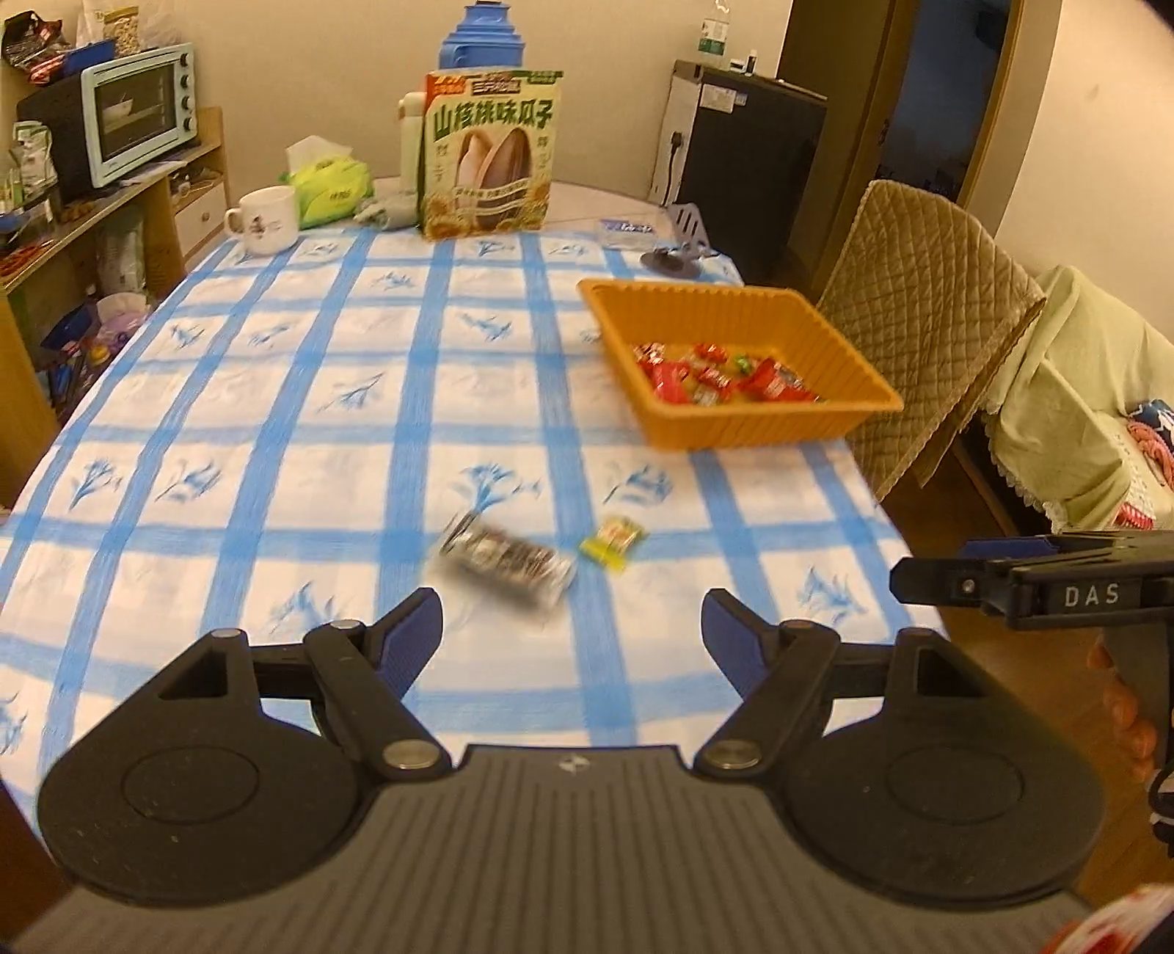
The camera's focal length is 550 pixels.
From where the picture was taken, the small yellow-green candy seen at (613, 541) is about 0.372 m away.
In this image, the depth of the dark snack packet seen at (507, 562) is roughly 0.333 m.
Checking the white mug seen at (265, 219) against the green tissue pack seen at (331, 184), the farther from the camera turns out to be the green tissue pack.
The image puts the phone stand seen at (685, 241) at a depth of 0.702 m.
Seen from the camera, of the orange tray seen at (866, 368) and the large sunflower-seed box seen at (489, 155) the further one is the large sunflower-seed box.
